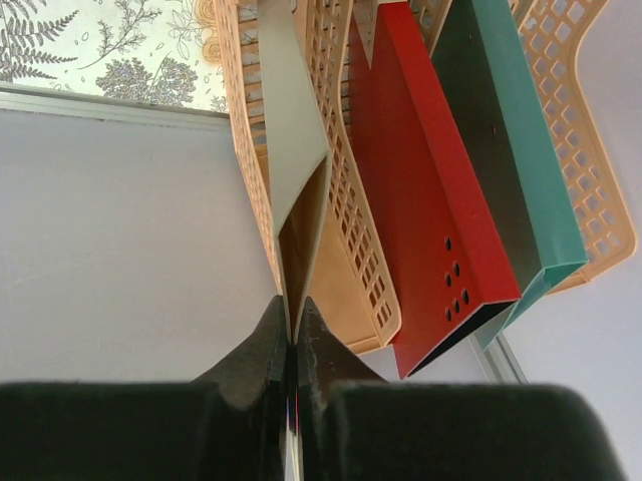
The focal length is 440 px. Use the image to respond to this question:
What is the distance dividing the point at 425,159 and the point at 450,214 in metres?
0.04

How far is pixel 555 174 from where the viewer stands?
0.24 meters

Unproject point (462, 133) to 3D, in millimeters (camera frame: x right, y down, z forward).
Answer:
(108, -82, 340)

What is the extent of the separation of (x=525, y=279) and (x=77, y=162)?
0.42 meters

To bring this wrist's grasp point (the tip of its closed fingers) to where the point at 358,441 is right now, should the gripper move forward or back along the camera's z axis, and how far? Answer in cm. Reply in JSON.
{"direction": "back", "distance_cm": 11.6}

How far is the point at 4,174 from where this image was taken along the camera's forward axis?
38.9 cm

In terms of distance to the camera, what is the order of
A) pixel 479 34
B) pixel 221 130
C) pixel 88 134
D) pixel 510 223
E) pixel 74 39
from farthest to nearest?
1. pixel 221 130
2. pixel 88 134
3. pixel 74 39
4. pixel 479 34
5. pixel 510 223

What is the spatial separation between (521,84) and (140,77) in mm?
316

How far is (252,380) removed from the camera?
72mm

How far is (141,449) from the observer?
0.096 ft

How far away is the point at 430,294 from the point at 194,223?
0.28 meters

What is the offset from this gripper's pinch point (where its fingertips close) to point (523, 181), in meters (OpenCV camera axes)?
(0.122, -0.053, 0.100)

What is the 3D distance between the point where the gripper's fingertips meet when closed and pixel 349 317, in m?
0.30

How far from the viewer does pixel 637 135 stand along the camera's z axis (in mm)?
444

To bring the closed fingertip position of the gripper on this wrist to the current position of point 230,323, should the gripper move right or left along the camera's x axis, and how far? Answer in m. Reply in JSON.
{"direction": "left", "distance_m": 0.080}

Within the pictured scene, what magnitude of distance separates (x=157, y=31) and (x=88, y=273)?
22.0 centimetres

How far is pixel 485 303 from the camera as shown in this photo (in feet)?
0.67

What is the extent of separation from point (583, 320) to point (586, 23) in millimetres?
299

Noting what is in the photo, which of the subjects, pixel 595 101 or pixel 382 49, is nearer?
pixel 382 49

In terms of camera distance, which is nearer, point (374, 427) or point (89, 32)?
point (374, 427)

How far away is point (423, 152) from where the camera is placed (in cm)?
25.1

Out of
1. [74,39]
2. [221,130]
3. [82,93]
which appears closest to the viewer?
[74,39]

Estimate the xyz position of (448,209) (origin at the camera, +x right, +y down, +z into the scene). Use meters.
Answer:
(0.065, -0.016, 0.228)

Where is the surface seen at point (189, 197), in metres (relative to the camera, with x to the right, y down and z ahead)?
(-0.146, -0.047, 0.472)

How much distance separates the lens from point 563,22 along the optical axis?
0.42m

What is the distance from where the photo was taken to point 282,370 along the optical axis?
0.09m
